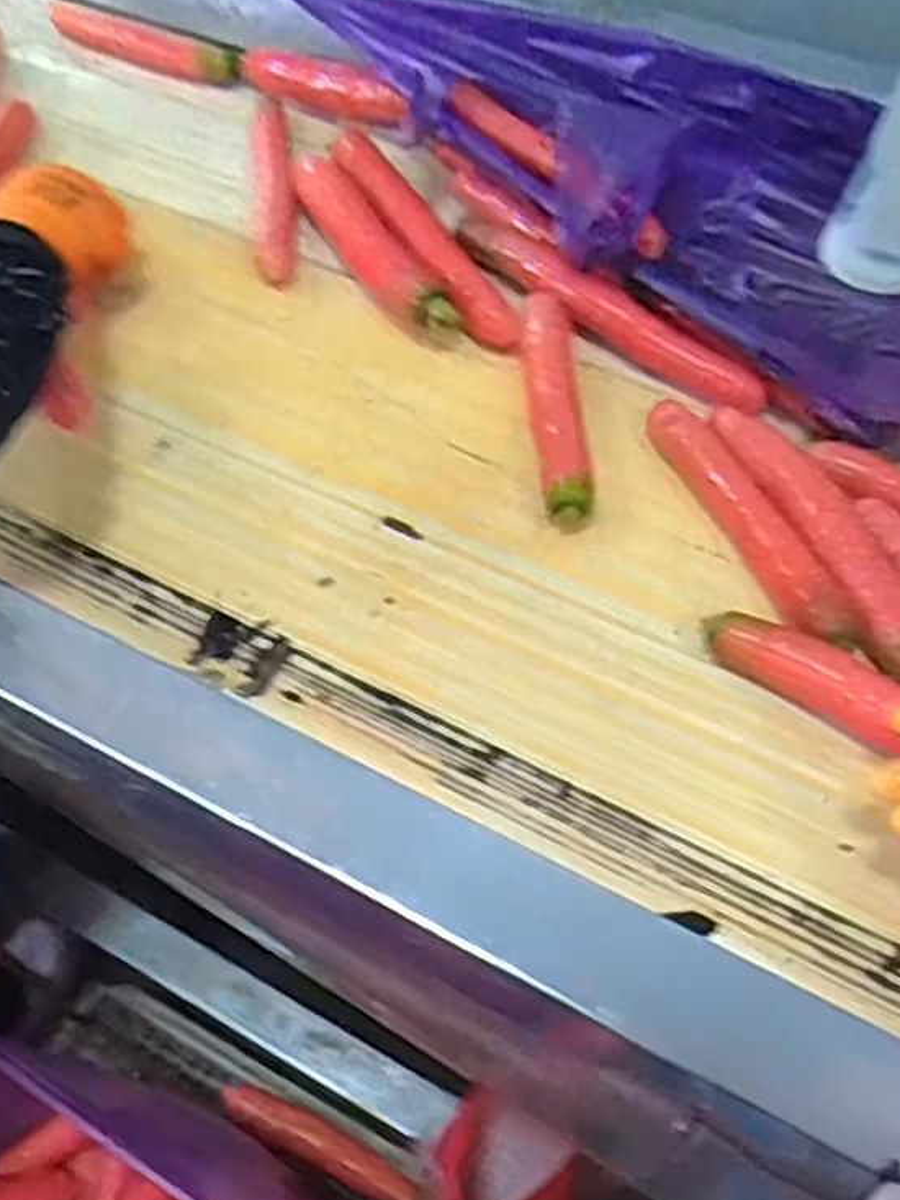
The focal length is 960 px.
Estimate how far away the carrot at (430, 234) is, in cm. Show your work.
Opposite edges: (338, 138), (516, 351)
Actual size ≈ 23.5 cm
Size in pixels = √((516 - 338)² + (351 - 138)²) = 278 px
Distance = focal length · actual size / size in pixels = 960 · 23.5 / 278 = 81.2 cm
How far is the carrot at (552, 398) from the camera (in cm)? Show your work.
Opposite edges: (537, 293), (573, 530)
Actual size ≈ 17.7 cm
Size in pixels = √((573 - 537)² + (530 - 293)²) = 240 px
Distance = focal length · actual size / size in pixels = 960 · 17.7 / 240 = 70.8 cm
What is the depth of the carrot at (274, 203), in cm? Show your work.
Opposite edges: (274, 100), (276, 287)
Actual size ≈ 16.8 cm
Size in pixels = √((276 - 274)² + (287 - 100)²) = 187 px
Distance = focal length · actual size / size in pixels = 960 · 16.8 / 187 = 86.2 cm
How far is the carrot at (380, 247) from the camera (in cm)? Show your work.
Opposite edges: (302, 157), (448, 331)
Actual size ≈ 18.8 cm
Size in pixels = √((448 - 302)² + (331 - 157)²) = 227 px
Distance = focal length · actual size / size in pixels = 960 · 18.8 / 227 = 79.5 cm
